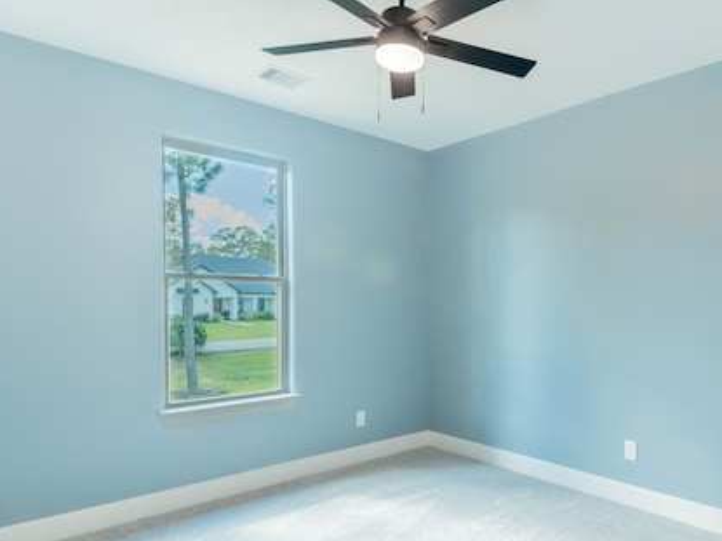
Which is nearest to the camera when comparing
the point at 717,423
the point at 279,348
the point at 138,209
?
the point at 717,423

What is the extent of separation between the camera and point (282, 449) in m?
3.77

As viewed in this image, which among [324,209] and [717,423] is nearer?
[717,423]

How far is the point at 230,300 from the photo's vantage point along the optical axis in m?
3.73

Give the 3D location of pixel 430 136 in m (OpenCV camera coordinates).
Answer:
(0.58, -1.08, 4.27)

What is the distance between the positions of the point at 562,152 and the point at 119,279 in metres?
2.92

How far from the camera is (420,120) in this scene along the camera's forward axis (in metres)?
3.90

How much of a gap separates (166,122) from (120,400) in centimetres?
166

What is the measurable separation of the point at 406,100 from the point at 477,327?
183 cm

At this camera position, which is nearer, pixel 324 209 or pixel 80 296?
pixel 80 296

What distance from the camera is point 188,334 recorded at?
355 cm

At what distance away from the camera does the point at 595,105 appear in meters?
3.35

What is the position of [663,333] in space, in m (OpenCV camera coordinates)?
(1.81, 0.37, 2.94)

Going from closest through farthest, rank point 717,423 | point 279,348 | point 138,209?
point 717,423
point 138,209
point 279,348

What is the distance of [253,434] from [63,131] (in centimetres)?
211

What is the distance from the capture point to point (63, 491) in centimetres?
301

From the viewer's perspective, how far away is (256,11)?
2551 mm

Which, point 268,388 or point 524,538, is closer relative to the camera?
point 524,538

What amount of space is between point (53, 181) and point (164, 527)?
1973 mm

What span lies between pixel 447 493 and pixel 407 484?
310mm

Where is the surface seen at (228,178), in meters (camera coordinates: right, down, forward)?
(-0.87, -0.62, 3.75)

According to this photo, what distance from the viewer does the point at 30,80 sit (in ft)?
9.88

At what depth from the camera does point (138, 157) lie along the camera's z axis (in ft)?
10.8
